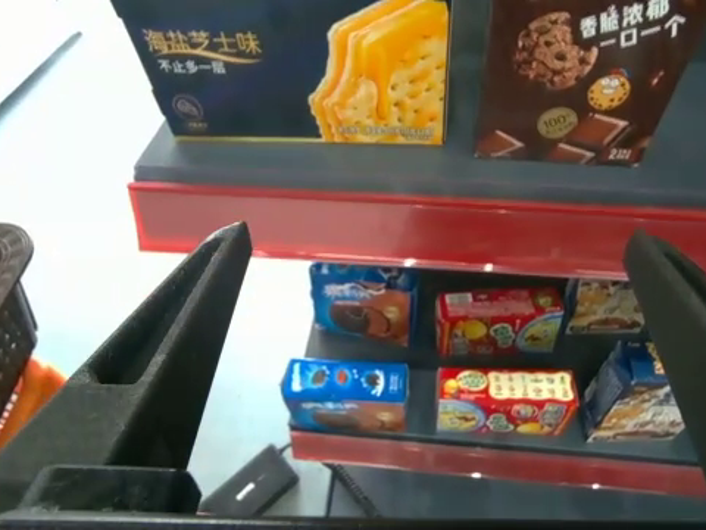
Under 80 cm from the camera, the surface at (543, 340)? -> yes
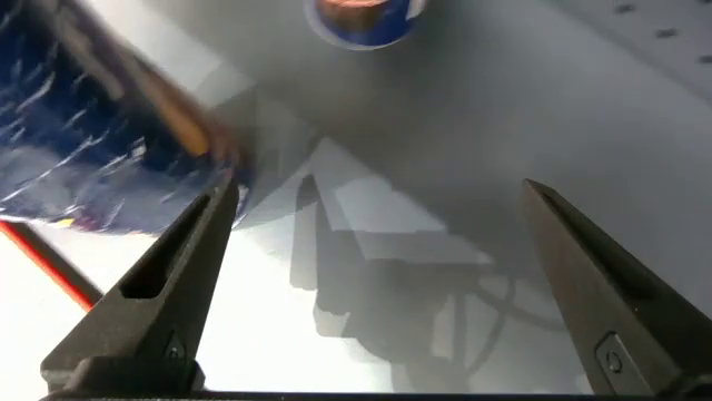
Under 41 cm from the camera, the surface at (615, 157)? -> yes
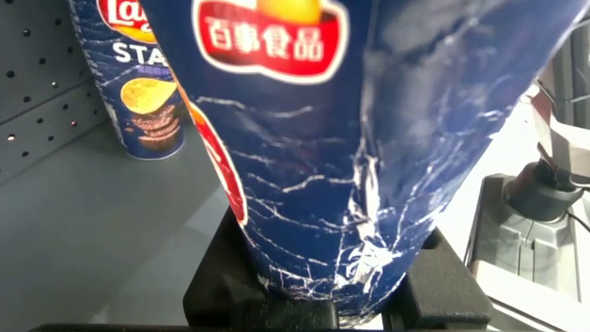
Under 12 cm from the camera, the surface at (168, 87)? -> no
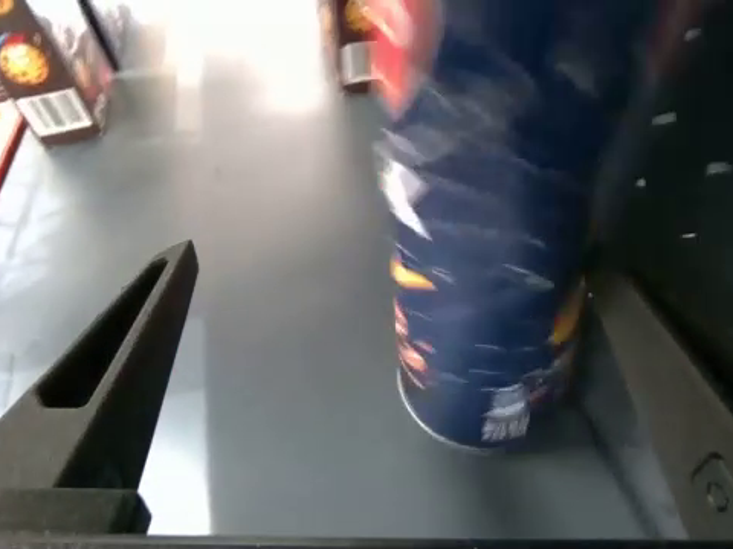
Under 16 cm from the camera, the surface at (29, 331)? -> no
